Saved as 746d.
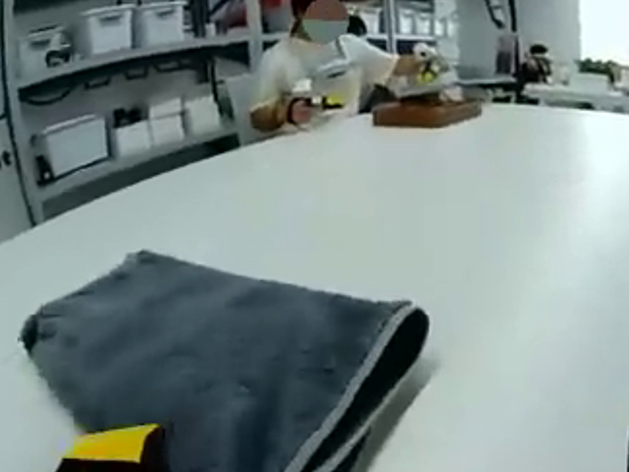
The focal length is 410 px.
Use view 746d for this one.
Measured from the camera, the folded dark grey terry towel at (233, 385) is 9.0 in away.
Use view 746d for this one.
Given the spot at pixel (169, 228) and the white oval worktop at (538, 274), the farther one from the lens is the spot at pixel (169, 228).
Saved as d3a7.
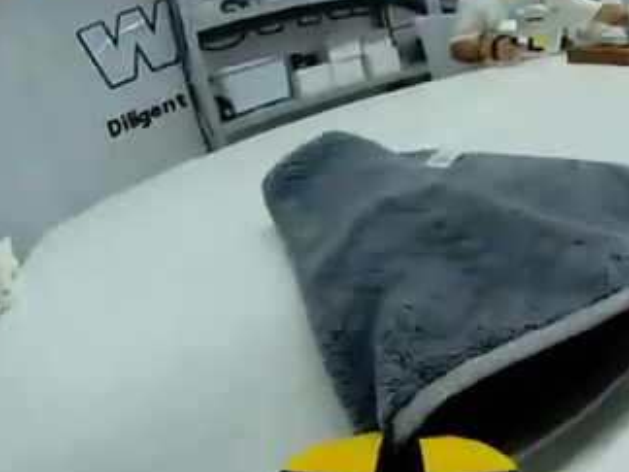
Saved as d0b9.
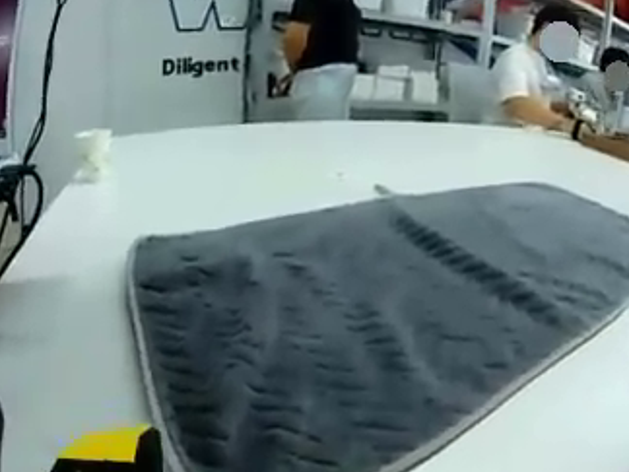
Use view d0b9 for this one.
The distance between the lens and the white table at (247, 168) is 28.5 in.
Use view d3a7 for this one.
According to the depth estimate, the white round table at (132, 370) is 10.2 in from the camera.
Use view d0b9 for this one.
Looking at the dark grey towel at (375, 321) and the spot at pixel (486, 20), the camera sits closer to the dark grey towel at (375, 321).
